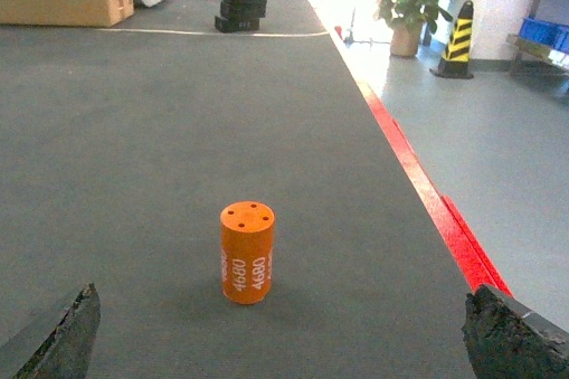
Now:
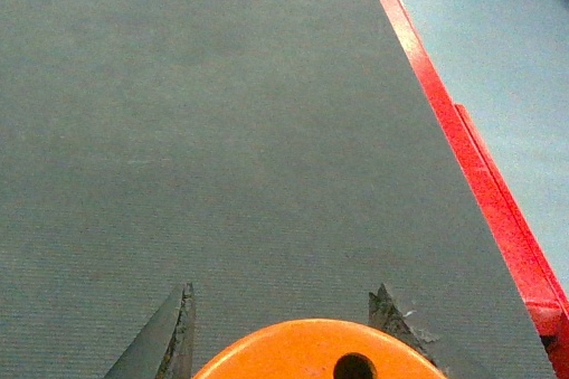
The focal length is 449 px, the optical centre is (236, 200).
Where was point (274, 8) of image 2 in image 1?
[298, 140]
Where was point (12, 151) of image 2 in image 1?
[112, 234]
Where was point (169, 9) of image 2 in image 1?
[219, 145]
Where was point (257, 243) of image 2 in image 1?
[278, 285]
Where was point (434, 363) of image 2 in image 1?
on the gripper
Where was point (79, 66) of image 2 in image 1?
[156, 183]
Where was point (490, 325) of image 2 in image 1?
[458, 338]
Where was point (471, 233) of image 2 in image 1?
[447, 279]
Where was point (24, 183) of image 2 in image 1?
[119, 252]
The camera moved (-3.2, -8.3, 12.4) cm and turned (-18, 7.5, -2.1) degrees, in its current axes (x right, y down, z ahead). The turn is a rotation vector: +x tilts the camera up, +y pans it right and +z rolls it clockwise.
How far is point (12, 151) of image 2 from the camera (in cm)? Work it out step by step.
Match in image 1: (112, 234)
Lens distortion: small
Without the rotation = (112, 234) rotated by (18, -7.5, 2.1) degrees = (42, 83)
Disparity in y = 83 - 151 = -68 px
Pixels from centre = 83 - 200 = -117 px
Depth = (focal length · move down - pixels from centre · move ahead) / disparity = (449 · (-8.3) - (-117) · 12.4) / (-68) = (-3726.7 - (-1450.8)) / (-68) = -2275.9 / (-68) = 33.5 cm
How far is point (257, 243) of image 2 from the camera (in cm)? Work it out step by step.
Match in image 1: (278, 285)
Lens distortion: small
Without the rotation = (278, 285) rotated by (18, -7.5, 2.1) degrees = (218, 143)
Disparity in y = 143 - 243 = -100 px
Pixels from centre = 143 - 200 = -57 px
Depth = (focal length · move down - pixels from centre · move ahead) / disparity = (449 · (-8.3) - (-57) · 12.4) / (-100) = (-3726.7 - (-706.8)) / (-100) = -3019.9 / (-100) = 30.2 cm
